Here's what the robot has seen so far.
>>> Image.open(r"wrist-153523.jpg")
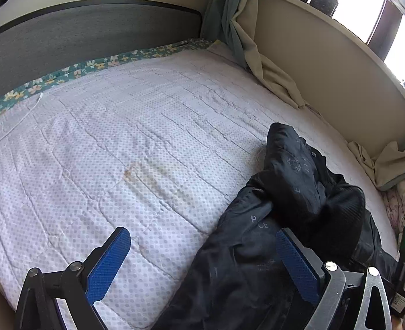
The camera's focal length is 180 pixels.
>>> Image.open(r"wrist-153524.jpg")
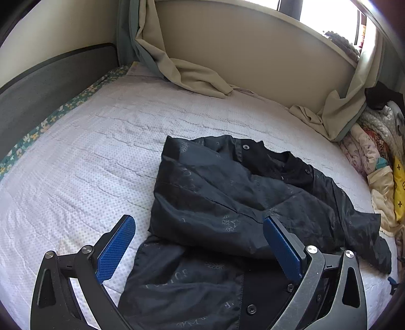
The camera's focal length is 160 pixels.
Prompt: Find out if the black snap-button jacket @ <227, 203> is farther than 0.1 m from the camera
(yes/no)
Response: yes

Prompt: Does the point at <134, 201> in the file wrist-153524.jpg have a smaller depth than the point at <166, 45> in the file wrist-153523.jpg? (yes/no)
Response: yes

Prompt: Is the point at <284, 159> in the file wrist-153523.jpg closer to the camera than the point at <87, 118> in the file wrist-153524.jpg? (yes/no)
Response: yes

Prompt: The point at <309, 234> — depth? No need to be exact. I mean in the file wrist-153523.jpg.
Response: 0.21 m

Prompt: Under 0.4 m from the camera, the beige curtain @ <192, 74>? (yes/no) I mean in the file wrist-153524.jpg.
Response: no

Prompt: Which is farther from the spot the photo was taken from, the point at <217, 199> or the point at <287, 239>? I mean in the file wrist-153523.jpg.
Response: the point at <217, 199>

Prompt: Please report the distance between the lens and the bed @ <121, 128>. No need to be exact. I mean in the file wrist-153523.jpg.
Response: 0.29 m

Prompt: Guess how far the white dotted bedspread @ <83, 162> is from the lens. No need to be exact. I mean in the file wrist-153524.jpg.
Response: 0.28 m

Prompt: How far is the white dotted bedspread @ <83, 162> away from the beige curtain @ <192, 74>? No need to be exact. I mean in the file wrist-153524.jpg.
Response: 0.60 m

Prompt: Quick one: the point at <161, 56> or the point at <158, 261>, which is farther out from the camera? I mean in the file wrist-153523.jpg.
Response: the point at <161, 56>

